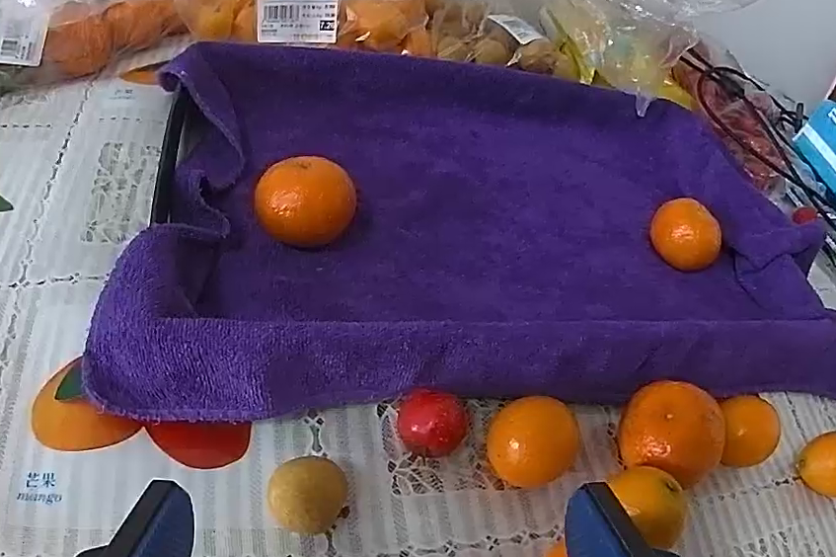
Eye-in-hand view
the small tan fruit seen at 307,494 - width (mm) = 25
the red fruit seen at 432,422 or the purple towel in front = red fruit
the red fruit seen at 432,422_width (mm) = 25
